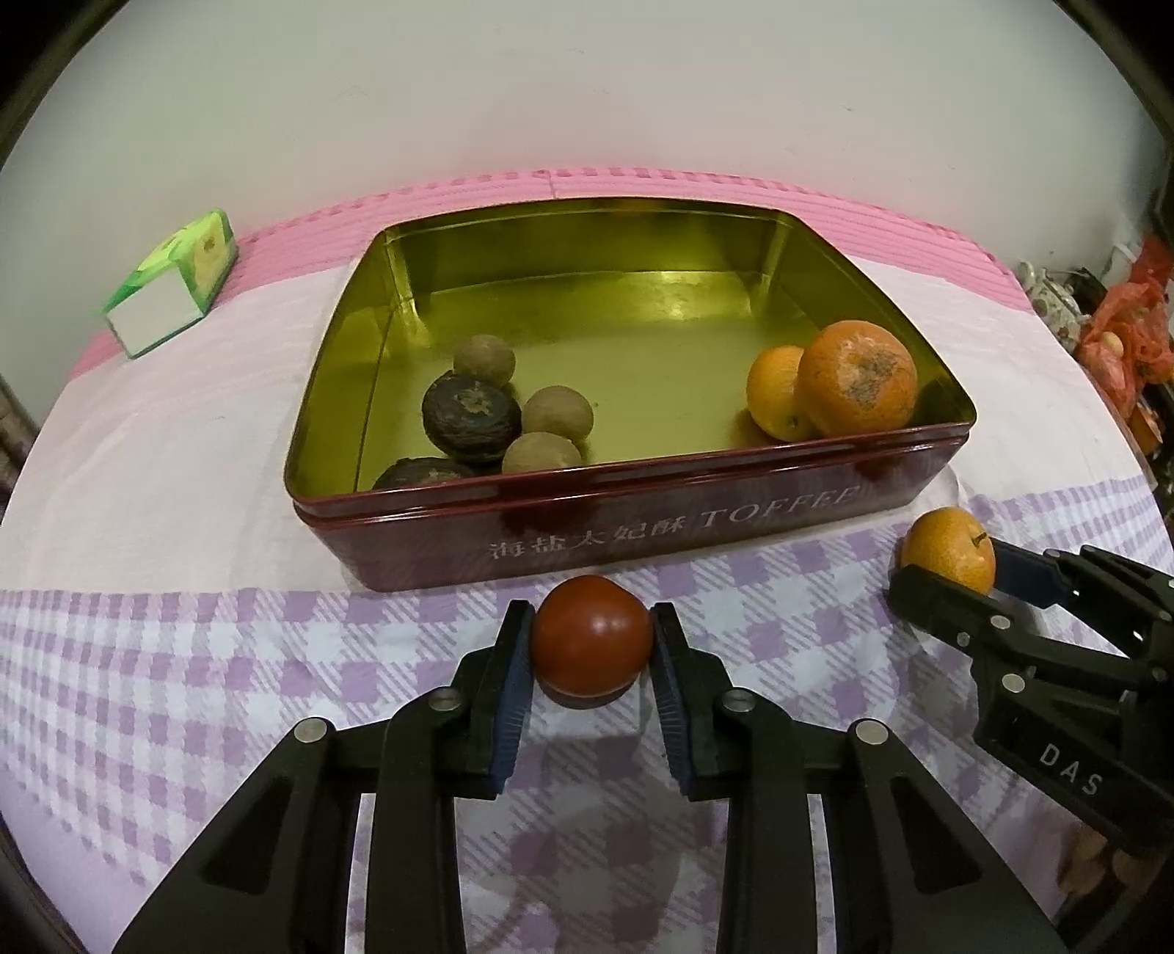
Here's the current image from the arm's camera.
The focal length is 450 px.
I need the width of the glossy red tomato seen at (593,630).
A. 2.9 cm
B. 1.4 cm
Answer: A
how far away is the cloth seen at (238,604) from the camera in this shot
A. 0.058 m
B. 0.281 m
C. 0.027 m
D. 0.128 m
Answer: D
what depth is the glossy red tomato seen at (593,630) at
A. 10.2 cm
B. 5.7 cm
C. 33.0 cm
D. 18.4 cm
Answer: A
